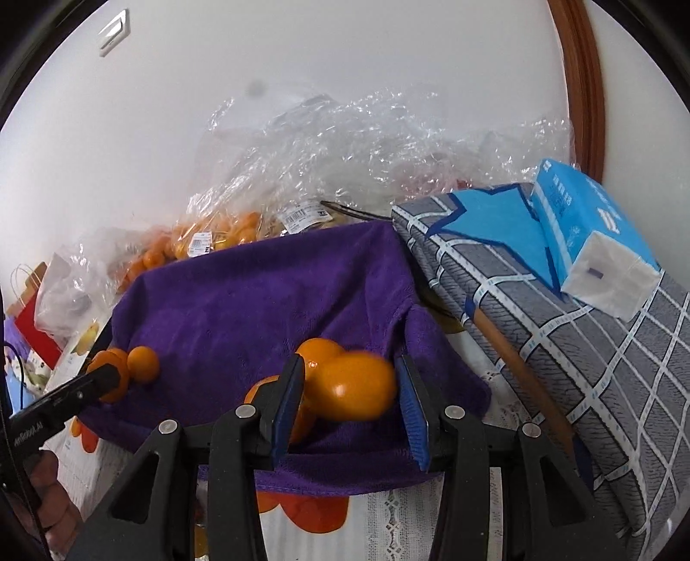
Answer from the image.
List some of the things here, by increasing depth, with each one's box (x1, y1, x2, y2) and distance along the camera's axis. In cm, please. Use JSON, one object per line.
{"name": "purple towel", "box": [80, 221, 489, 495], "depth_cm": 22.1}
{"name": "clear plastic bag", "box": [174, 87, 571, 258], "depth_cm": 33.4}

